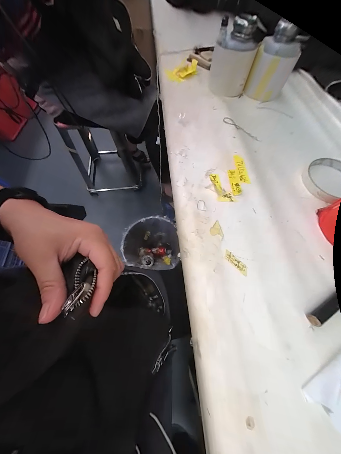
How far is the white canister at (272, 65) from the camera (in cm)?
32.1
